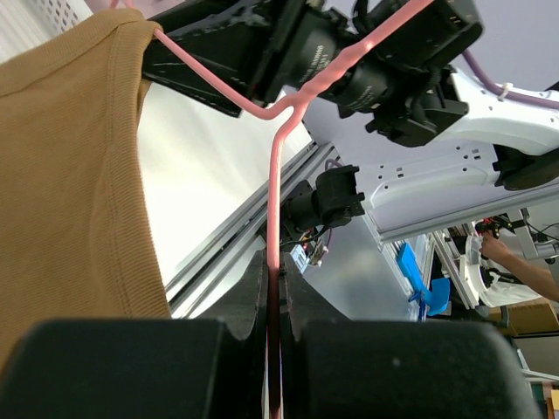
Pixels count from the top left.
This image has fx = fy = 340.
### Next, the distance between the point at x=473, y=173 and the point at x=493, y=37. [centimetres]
about 29.0 centimetres

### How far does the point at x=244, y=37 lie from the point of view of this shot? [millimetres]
about 215 millimetres

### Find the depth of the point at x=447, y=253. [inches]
about 51.9 inches

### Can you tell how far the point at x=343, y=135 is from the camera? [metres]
about 0.841 metres

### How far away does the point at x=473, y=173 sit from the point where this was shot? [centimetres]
about 46.5 centimetres

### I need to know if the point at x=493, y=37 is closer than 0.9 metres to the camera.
yes

